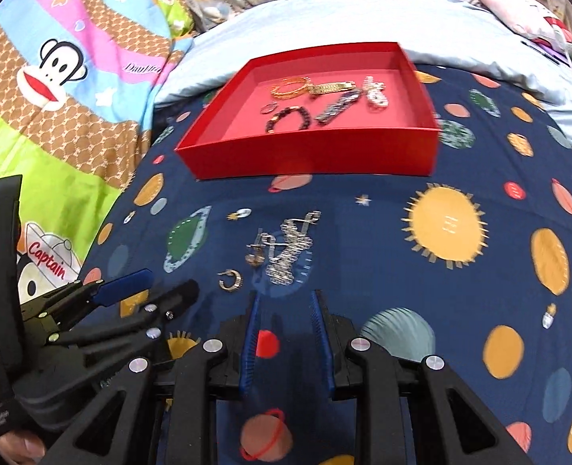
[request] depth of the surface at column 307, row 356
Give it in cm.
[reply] 14.5 cm
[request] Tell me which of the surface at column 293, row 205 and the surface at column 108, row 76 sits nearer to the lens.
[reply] the surface at column 293, row 205
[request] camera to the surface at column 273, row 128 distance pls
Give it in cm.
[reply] 27.6 cm
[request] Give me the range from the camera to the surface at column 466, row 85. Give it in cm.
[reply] 23.4 cm
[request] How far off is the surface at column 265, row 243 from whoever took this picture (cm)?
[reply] 19.7 cm
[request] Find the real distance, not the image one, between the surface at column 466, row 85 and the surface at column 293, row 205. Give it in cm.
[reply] 31.3 cm
